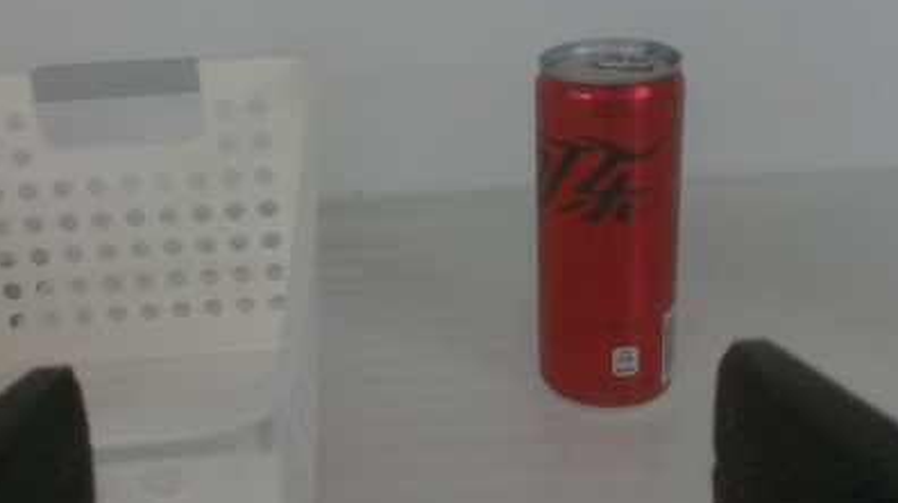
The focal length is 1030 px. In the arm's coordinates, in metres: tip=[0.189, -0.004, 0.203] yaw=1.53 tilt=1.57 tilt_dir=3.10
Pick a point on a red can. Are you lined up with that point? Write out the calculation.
Red can: at (608, 223)
Where the gripper would land if lowered straight down: below the image
Error right in the image ~ 0.080 m
Error up in the image ~ 0.256 m
Image right, in the arm's axes = (cos(yaw), sin(yaw)) = (cos(1.53), sin(1.53)) = (0.041, 0.999)
Image up, in the arm's axes = (-sin(yaw), cos(yaw)) = (-0.999, 0.041)
Move = error right * image right + error up * image up = 0.080 * (0.041, 0.999) + 0.256 * (-0.999, 0.041) = (-0.252, 0.090) m
New position = tip + move = (0.189, -0.004) + (-0.252, 0.090) = (-0.063, 0.086) m
Distance to move = sqrt((-0.252)**2 + 0.090**2) = 0.268 m
Lined up (within 0.02 m)? 0.268 >= 0.02, so no
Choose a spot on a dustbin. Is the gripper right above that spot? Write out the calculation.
Dustbin: at (143, 211)
Where the gripper would land if lowered straight down: below the image
Error right in the image ~ -0.114 m
Error up in the image ~ 0.329 m
Image right, in the arm's axes = (cos(yaw), sin(yaw)) = (cos(1.53), sin(1.53)) = (0.041, 0.999)
Image up, in the arm's axes = (-sin(yaw), cos(yaw)) = (-0.999, 0.041)
Move = error right * image right + error up * image up = -0.114 * (0.041, 0.999) + 0.329 * (-0.999, 0.041) = (-0.333, -0.100) m
New position = tip + move = (0.189, -0.004) + (-0.333, -0.100) = (-0.144, -0.104) m
Distance to move = sqrt((-0.333)**2 + (-0.100)**2) = 0.348 m
Lined up (within 0.02 m)? 0.348 >= 0.02, so no
